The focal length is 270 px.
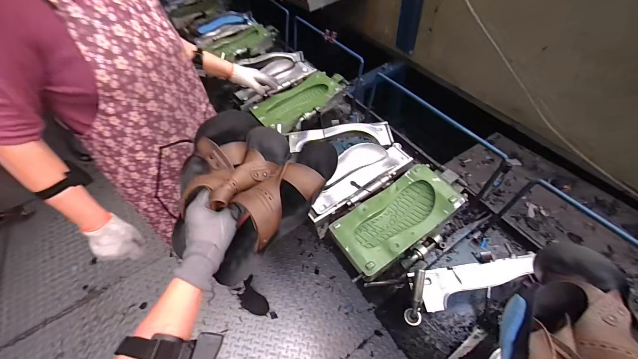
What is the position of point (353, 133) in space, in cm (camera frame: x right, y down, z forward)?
(12.4, -16.4, 97.1)

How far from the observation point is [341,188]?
0.812 metres

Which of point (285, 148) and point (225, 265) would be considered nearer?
point (225, 265)

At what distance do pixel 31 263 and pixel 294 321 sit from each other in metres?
1.626

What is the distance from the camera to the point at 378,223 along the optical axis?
30.41 inches

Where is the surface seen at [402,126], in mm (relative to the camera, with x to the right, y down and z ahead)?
(612, -382, 1979)

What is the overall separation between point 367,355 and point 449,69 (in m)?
1.483

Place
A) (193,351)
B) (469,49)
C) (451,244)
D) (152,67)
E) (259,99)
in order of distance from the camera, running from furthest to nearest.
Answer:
(469,49) → (259,99) → (451,244) → (152,67) → (193,351)

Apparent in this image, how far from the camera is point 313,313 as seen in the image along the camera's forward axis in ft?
4.511

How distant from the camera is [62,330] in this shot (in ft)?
4.567

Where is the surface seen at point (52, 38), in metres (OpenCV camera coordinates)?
(-0.460, -0.243, 0.470)

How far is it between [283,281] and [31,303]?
1441 millimetres

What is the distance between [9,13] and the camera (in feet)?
1.398

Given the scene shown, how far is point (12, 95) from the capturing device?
485 millimetres

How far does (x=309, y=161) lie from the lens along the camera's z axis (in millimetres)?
478

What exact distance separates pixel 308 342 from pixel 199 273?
1.136 meters

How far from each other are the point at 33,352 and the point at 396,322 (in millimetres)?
1786

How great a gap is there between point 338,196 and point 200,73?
633 millimetres

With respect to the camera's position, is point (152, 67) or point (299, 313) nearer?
point (152, 67)

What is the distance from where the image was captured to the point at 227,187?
425 mm

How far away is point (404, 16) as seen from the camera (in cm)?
147.3

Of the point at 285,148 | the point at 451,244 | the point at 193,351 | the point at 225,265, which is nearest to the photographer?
the point at 193,351

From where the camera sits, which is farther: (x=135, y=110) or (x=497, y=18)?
(x=497, y=18)
